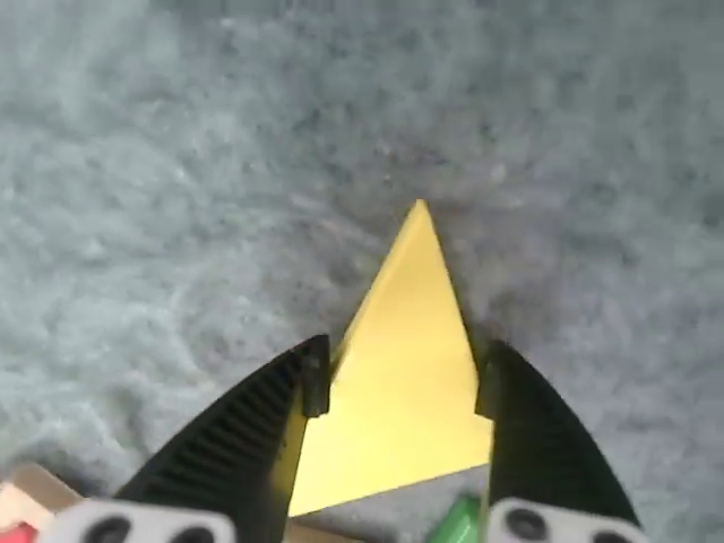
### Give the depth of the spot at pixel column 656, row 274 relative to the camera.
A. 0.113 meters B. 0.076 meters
A. 0.113 meters

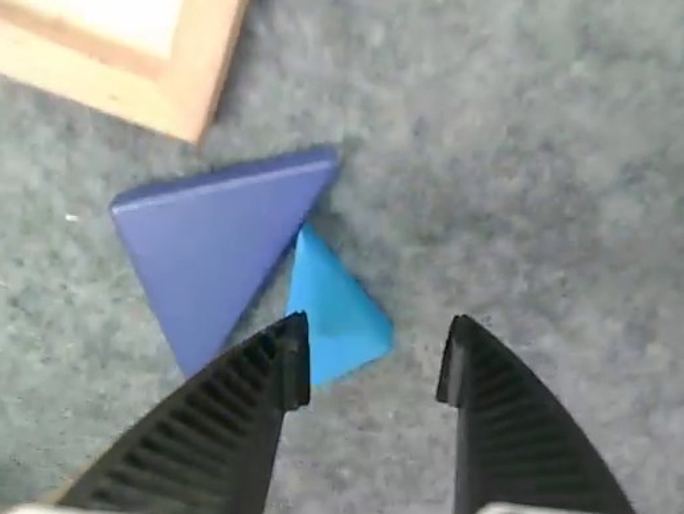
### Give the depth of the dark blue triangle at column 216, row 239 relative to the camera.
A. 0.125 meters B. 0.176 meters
A. 0.125 meters

